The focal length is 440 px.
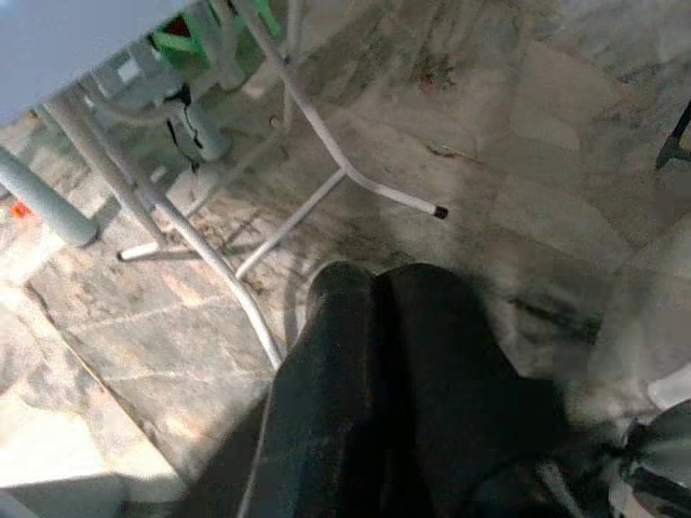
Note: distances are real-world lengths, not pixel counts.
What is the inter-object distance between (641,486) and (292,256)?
2.353 feet

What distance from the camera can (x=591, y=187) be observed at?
929 millimetres

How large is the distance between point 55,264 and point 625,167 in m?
1.338

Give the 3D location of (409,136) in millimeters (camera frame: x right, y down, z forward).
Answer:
(153, -303, 1088)

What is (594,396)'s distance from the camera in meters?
0.721

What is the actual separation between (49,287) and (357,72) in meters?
0.977

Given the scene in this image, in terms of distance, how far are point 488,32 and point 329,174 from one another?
65.2cm

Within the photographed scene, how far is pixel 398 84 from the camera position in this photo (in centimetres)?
119.7

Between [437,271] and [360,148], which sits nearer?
[437,271]

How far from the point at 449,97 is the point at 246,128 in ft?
1.811

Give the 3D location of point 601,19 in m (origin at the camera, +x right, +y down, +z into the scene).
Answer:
(0.695, -0.654, 1.194)

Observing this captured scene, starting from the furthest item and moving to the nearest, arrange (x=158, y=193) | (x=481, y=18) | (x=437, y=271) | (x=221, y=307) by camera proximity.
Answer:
1. (x=481, y=18)
2. (x=221, y=307)
3. (x=158, y=193)
4. (x=437, y=271)

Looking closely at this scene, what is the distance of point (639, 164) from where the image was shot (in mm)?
935

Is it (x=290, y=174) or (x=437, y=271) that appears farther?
(x=290, y=174)

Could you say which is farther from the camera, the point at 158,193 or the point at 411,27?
the point at 411,27

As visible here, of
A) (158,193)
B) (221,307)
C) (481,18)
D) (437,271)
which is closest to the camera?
(437,271)

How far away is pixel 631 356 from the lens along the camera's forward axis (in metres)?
0.745

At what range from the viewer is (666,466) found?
1.242ft

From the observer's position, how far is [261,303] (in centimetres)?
91.5

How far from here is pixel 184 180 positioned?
1147 millimetres

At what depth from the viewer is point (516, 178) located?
970 millimetres

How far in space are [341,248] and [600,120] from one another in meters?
0.675

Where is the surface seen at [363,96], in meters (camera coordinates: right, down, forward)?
(0.042, -0.442, 1.195)
